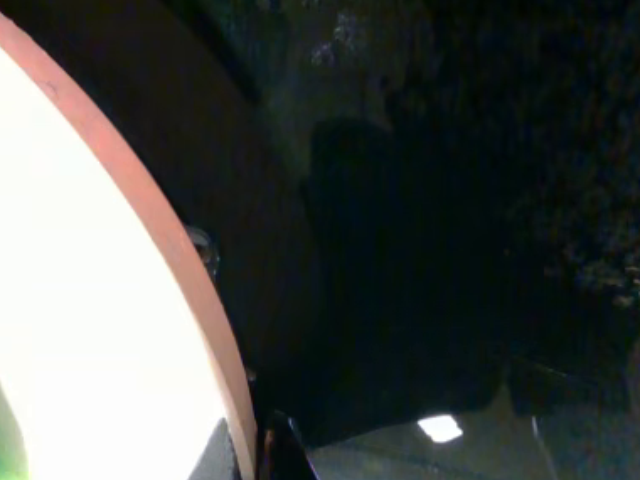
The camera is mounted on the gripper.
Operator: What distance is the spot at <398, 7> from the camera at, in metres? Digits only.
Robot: 0.067
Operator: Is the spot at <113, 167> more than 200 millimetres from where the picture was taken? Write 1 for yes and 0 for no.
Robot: 0
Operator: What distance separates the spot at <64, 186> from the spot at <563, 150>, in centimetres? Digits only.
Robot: 7.3
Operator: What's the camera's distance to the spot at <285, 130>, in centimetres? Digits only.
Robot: 7.6
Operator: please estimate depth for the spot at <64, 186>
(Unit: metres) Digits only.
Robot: 0.087
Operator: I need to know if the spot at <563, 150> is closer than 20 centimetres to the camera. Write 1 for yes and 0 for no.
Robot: 1
